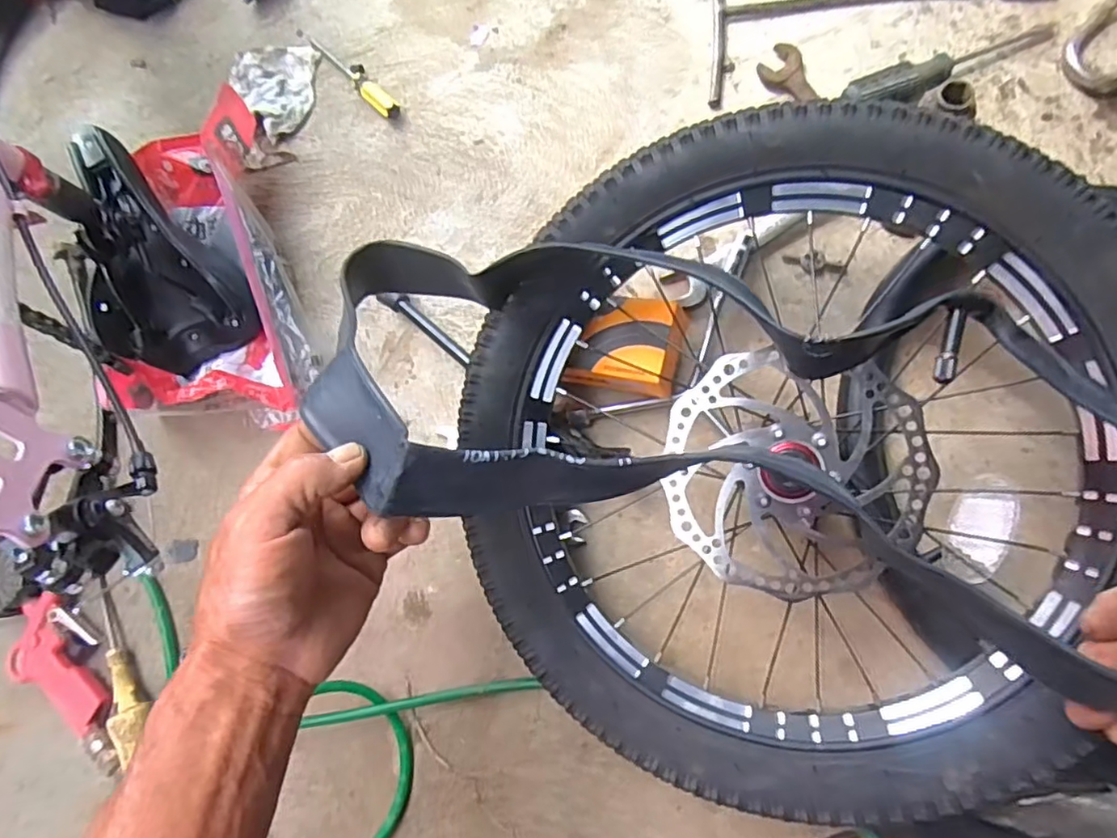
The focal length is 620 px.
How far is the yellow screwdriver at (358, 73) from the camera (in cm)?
64.9
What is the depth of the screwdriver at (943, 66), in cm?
53.0
